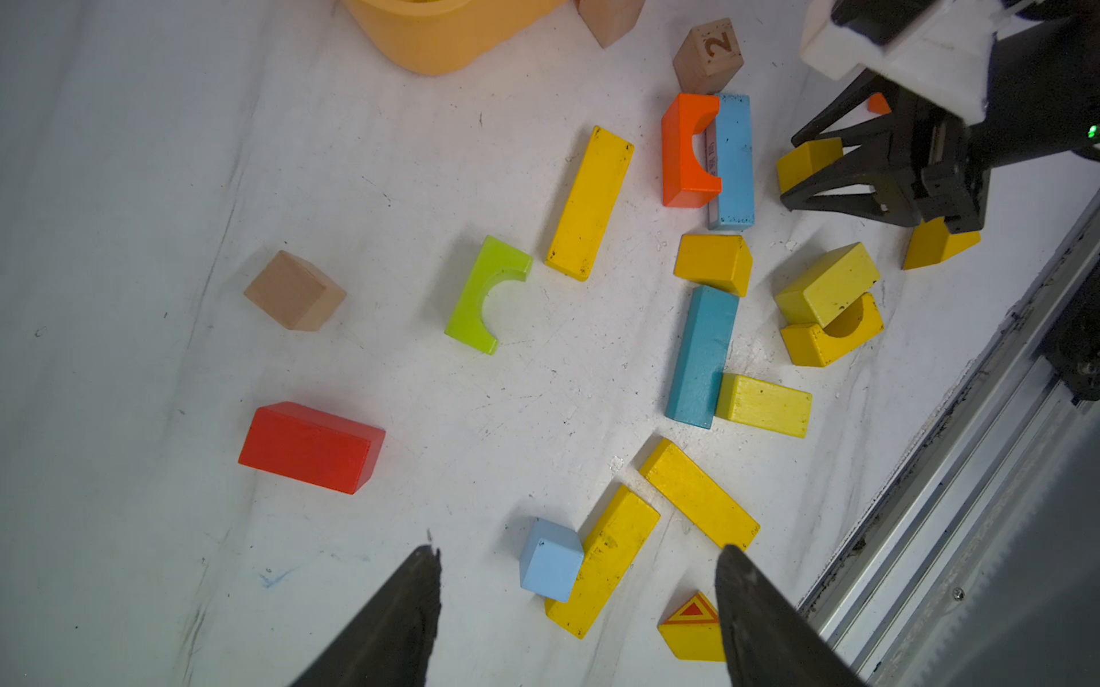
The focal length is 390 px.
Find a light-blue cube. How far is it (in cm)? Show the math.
Position in the image: (552, 559)
Edges: (524, 550), (579, 570)
Span in pixels = sqrt((579 - 524)^2 + (570 - 550)^2) = 59 px
Real span: about 3.5 cm
Depth = focal length * real span / span in pixels = 390 * 3.5 / 59 = 23.1 cm
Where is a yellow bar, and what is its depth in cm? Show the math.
Position in the image: (609, 153)
Edges: (565, 273), (615, 135)
Span in pixels = sqrt((615 - 565)^2 + (273 - 135)^2) = 147 px
Real span: about 9.2 cm
Depth = focal length * real span / span in pixels = 390 * 9.2 / 147 = 24.4 cm
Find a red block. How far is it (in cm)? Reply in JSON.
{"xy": [303, 445], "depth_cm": 20.5}
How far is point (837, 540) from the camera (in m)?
0.301
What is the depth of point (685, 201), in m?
0.267
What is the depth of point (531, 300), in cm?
25.8
